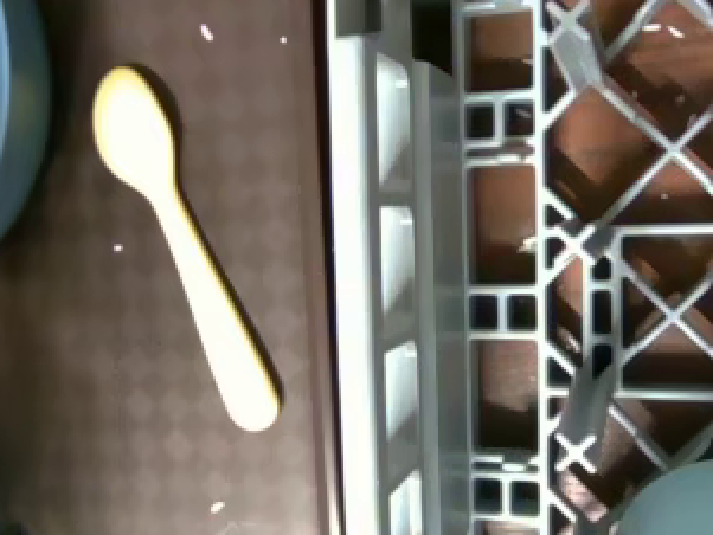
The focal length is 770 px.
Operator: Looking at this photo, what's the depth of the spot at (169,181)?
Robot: about 12.7 inches
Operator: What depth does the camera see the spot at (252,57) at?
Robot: about 12.1 inches
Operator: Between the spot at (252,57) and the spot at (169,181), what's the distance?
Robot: about 2.4 inches
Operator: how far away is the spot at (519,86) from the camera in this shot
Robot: about 10.5 inches
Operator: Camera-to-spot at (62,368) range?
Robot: about 13.9 inches
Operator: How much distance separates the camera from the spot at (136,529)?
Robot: about 13.6 inches
